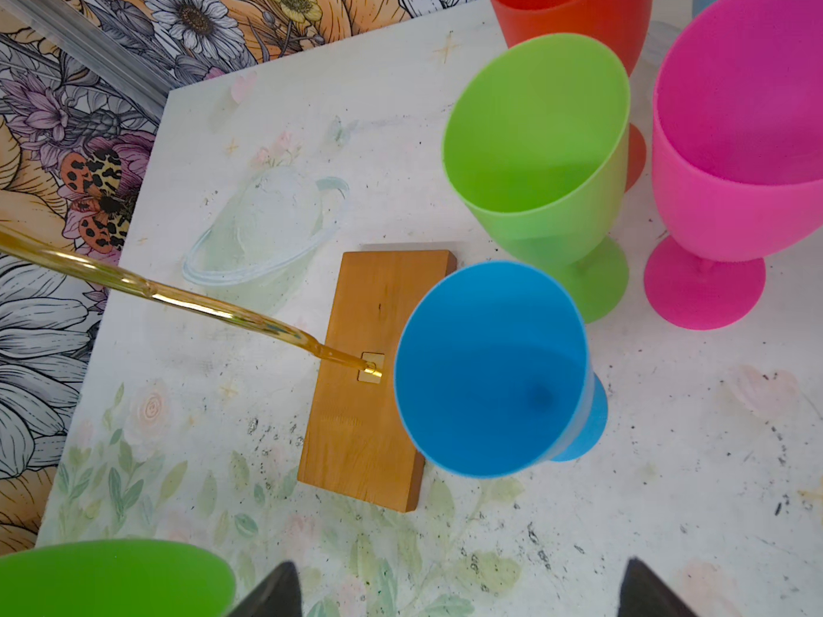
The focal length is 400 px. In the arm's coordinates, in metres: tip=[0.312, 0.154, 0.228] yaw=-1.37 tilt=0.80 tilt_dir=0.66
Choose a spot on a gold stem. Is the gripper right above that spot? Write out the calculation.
Gold stem: at (123, 281)
Spot straight below the gripper: (578, 498)
Error right in the picture ≈ -0.176 m
Error up in the picture ≈ 0.104 m
Picture right, in the arm's axes = (cos(yaw), sin(yaw)) = (cos(-1.37), sin(-1.37)) = (0.199, -0.980)
Picture up, in the arm's axes = (-sin(yaw), cos(yaw)) = (0.980, 0.199)
Move = error right * picture right + error up * picture up = -0.176 * (0.199, -0.980) + 0.104 * (0.980, 0.199) = (0.067, 0.193) m
New position = tip + move = (0.312, 0.154) + (0.067, 0.193) = (0.379, 0.347) m
Distance to move = sqrt(0.067^2 + 0.193^2) = 0.204 m
Lined up (within 0.02 m)? 0.204 >= 0.02, so no
